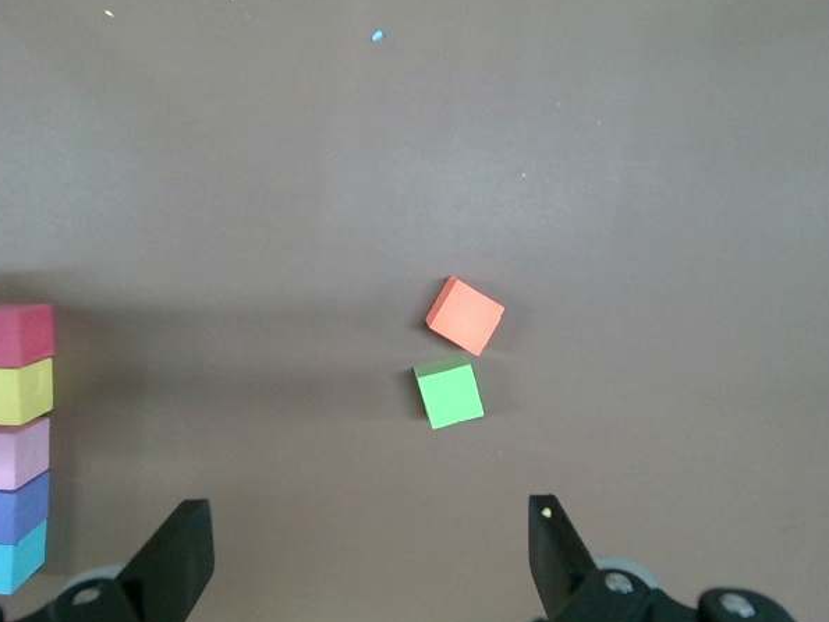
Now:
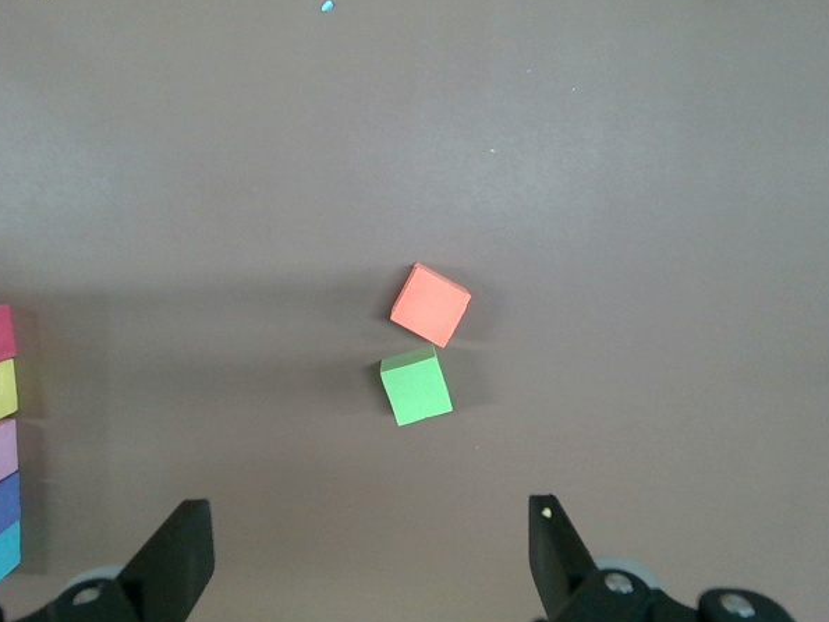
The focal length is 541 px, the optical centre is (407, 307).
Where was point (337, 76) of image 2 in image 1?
[383, 100]
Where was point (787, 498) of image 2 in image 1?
[784, 505]
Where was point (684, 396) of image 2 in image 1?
[692, 407]
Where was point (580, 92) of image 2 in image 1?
[604, 125]
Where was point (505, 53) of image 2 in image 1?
[538, 87]
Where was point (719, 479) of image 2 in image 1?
[722, 485]
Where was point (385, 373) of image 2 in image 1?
[421, 378]
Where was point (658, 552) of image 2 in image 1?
[665, 556]
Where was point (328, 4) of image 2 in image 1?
[378, 35]
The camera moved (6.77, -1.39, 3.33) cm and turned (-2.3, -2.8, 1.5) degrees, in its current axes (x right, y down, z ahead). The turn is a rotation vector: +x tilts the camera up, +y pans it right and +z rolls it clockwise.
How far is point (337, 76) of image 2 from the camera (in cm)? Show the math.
Same point in image 1: (383, 100)
Lens distortion: small
Without the rotation = (383, 100) rotated by (2.3, 2.8, -1.5) degrees = (404, 75)
Shift in x = 404 - 337 = 67 px
Pixels from centre = 404 - 407 = -3 px
Depth = (focal length * move right - pixels from centre * move ahead) / shift = (541 * 6.77 - (-3) * 3.33) / 67 = (3662.57 - (-9.99)) / 67 = 3672.56 / 67 = 54.8 cm
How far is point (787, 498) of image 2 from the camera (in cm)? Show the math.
Same point in image 1: (784, 505)
Lens distortion: small
Without the rotation = (784, 505) rotated by (2.3, 2.8, -1.5) degrees = (824, 477)
Shift in x = 824 - 787 = 37 px
Pixels from centre = 824 - 407 = 417 px
Depth = (focal length * move right - pixels from centre * move ahead) / shift = (541 * 6.77 - 417 * 3.33) / 37 = (3662.57 - 1388.61) / 37 = 2273.96 / 37 = 61.5 cm
